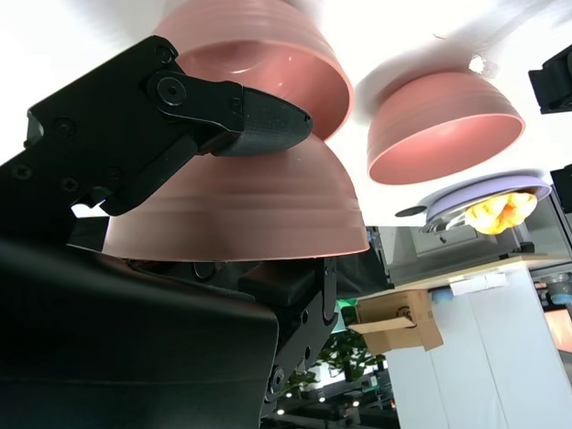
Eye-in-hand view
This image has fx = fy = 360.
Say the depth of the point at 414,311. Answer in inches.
The depth is 69.6 in.

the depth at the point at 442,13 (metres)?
Close to 0.209 m.

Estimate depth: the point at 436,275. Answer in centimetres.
Roughly 163.7 cm.

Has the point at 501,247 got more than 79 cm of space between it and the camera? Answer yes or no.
yes

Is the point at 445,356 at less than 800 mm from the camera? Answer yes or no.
no

